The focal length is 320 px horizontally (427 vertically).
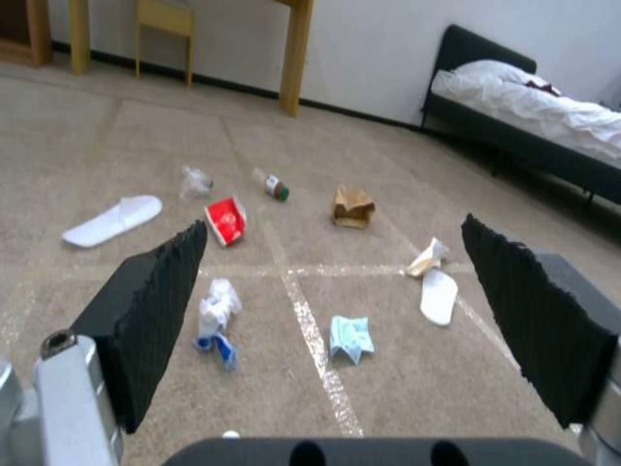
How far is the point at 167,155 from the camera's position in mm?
1284

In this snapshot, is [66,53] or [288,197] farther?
[66,53]

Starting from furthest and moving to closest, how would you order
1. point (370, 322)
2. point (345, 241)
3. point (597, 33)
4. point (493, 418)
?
point (597, 33), point (345, 241), point (370, 322), point (493, 418)

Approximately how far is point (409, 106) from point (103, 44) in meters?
2.69

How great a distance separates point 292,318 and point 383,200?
904 mm

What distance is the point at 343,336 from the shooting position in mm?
706

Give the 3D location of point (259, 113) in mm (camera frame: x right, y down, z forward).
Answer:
(-372, -635, 2212)

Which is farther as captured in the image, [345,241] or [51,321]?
[345,241]

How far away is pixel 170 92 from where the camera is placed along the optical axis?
6.702 ft

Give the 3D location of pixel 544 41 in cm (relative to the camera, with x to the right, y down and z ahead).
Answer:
(265.4, -165.0, 358.3)

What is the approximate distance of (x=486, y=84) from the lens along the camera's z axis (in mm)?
2735

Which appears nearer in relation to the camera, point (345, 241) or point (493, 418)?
point (493, 418)

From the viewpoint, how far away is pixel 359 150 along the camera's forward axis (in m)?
2.14

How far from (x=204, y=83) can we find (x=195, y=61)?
5.34 inches

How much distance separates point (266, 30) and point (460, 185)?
174.8 centimetres

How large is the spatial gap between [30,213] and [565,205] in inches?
124.79

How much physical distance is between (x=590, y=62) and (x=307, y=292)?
5.04 metres

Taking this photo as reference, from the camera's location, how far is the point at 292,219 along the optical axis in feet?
3.70

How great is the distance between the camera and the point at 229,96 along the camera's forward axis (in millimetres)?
2387

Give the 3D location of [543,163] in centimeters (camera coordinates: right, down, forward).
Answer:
(172.2, -39.4, 233.0)

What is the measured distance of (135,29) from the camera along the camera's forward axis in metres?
2.21

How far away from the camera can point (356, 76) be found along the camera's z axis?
2916 millimetres

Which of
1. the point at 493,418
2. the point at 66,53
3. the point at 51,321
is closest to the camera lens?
the point at 51,321
